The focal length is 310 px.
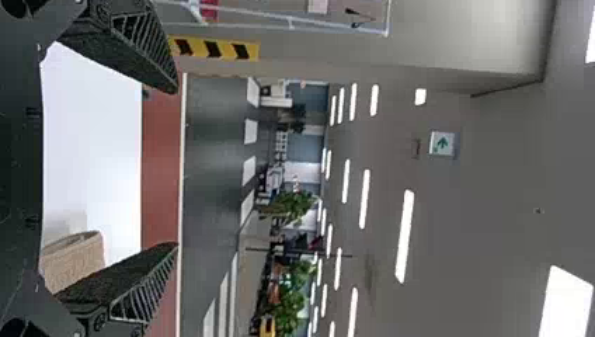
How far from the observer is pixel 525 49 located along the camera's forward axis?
1.974 m

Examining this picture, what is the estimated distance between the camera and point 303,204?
9758mm

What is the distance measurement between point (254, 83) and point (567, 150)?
6.692m

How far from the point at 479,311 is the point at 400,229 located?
192.2cm

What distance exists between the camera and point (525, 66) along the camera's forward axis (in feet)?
6.506

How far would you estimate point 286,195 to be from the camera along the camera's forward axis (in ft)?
32.182

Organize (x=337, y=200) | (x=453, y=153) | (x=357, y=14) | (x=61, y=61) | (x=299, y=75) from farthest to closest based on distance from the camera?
(x=337, y=200) → (x=453, y=153) → (x=299, y=75) → (x=357, y=14) → (x=61, y=61)

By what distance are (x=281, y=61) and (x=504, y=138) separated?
181.1cm

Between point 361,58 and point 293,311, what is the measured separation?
10.209m

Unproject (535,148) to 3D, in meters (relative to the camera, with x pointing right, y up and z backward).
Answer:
(1.613, 0.130, -2.042)

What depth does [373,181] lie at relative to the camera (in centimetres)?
605.4

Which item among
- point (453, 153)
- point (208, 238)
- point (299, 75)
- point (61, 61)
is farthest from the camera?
point (208, 238)

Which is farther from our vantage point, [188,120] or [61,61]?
[188,120]

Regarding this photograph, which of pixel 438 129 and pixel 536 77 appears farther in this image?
pixel 438 129

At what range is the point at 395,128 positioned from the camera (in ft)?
16.386

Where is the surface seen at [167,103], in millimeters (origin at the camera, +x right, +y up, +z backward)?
(-1140, 562, -2658)

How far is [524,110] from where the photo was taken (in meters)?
2.166

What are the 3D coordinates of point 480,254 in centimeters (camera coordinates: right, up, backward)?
(154.8, -74.2, -255.1)

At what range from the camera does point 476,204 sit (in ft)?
8.693

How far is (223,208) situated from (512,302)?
13.530ft

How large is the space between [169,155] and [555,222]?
9.708 feet

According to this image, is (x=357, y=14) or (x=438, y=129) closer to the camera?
(x=357, y=14)

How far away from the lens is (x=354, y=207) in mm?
7655
